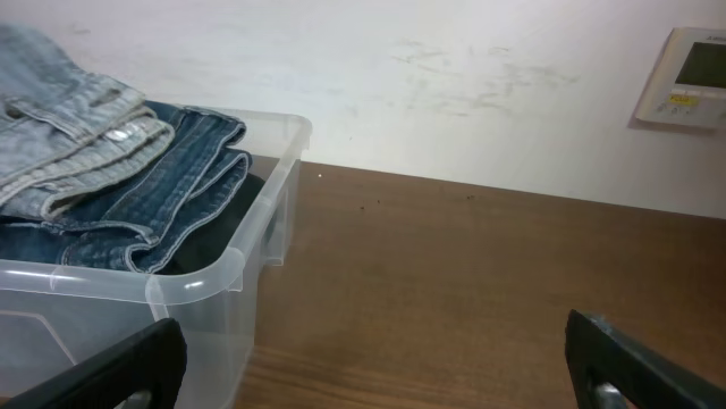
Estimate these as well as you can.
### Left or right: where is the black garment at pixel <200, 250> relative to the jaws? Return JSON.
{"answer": "left"}

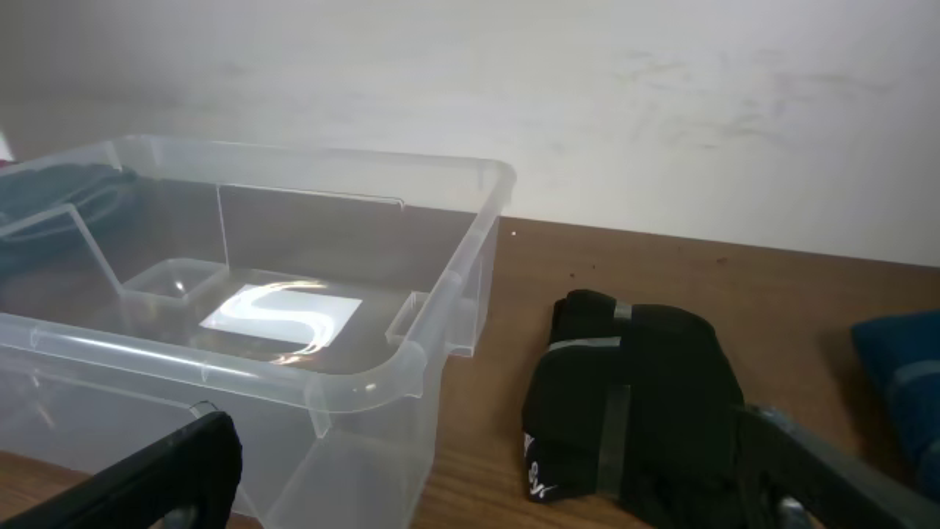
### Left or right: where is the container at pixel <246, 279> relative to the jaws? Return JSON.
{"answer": "left"}

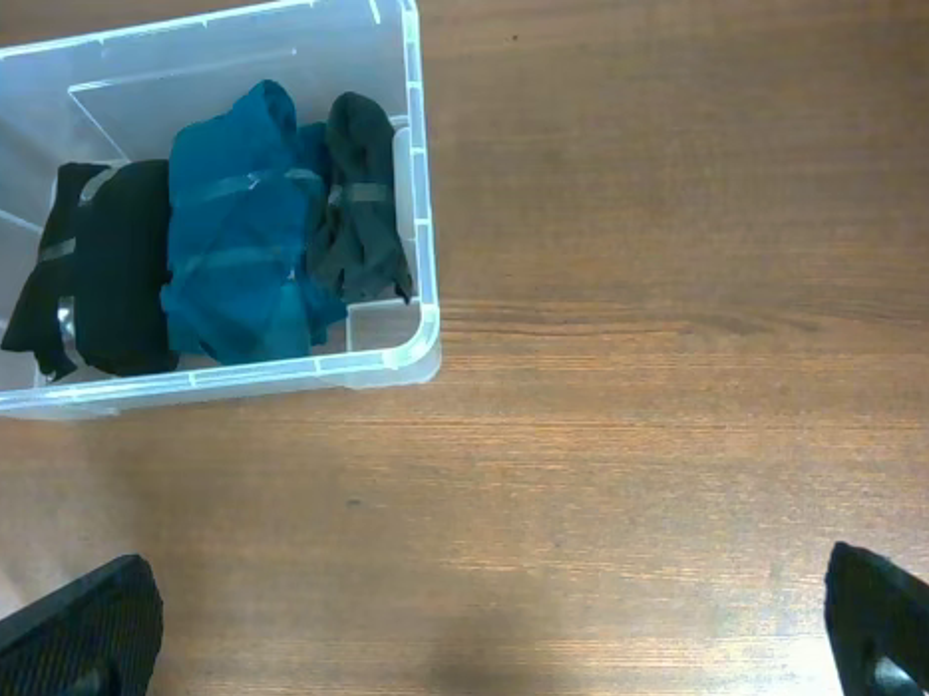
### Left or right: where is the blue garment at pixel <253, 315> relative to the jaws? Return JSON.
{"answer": "left"}

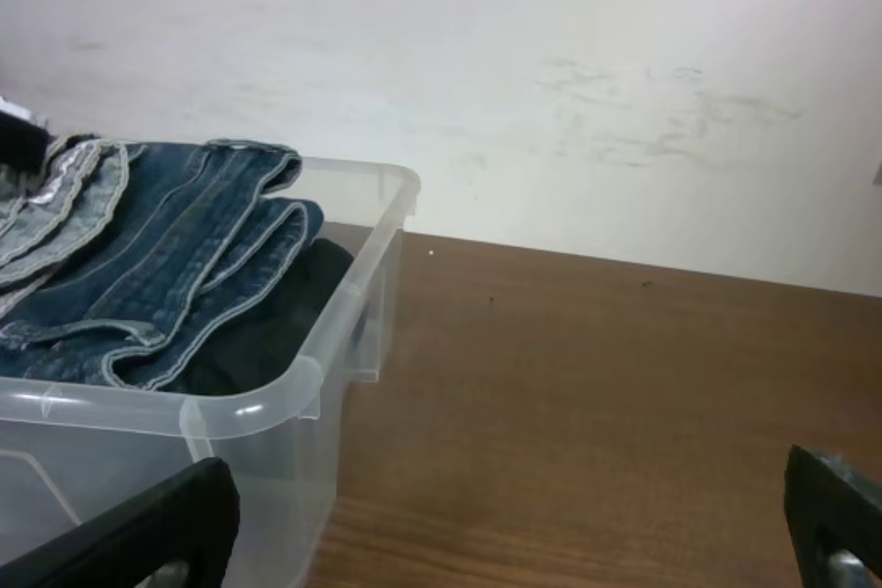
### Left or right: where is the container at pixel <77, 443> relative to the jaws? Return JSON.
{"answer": "left"}

